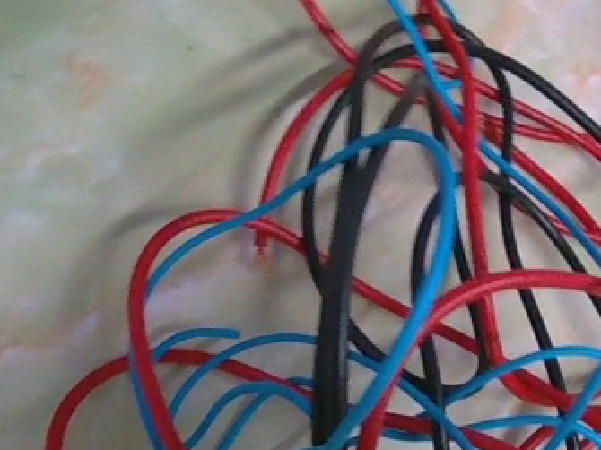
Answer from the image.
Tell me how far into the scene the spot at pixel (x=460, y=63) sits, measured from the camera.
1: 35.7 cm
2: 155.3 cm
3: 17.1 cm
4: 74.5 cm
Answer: 3: 17.1 cm
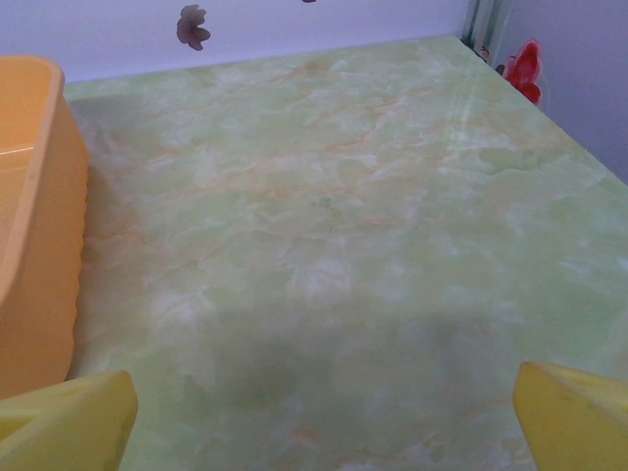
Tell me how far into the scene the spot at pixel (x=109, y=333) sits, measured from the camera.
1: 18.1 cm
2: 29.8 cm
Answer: 1: 18.1 cm
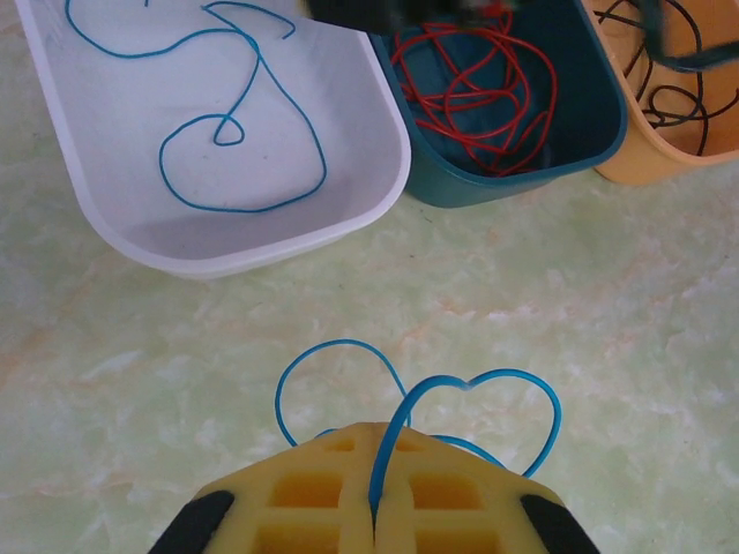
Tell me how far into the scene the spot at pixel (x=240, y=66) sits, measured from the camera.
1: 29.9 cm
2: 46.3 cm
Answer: 1: 29.9 cm
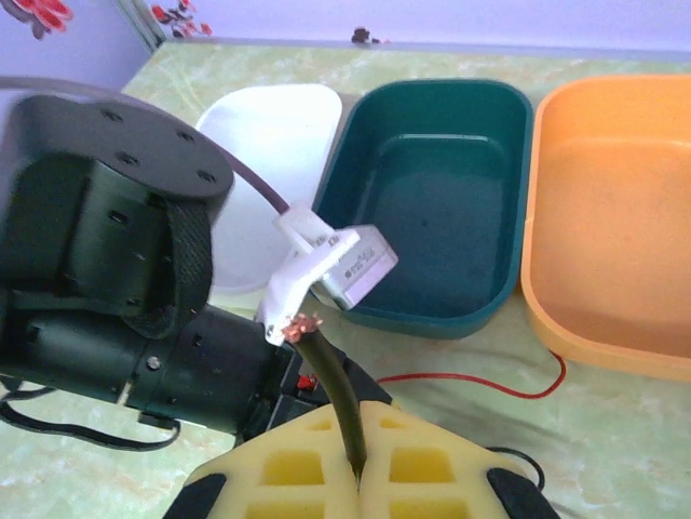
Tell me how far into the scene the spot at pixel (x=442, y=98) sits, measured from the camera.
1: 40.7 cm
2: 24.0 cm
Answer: 1: 40.7 cm
